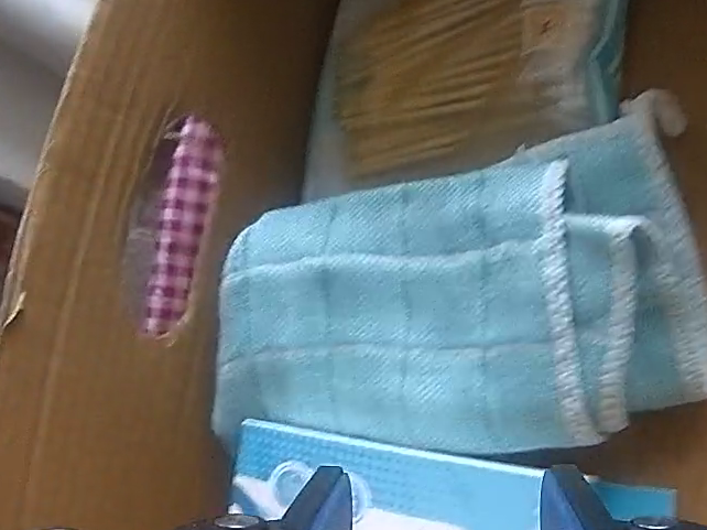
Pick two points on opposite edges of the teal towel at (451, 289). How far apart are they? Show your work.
Real size ~ 8.1 cm
Edges: (418, 182), (503, 451)
Size in pixels = sqrt((503 - 418)**2 + (451 - 182)**2) = 282 px
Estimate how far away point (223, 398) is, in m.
0.259
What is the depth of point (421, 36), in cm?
27.8
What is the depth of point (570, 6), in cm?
24.1
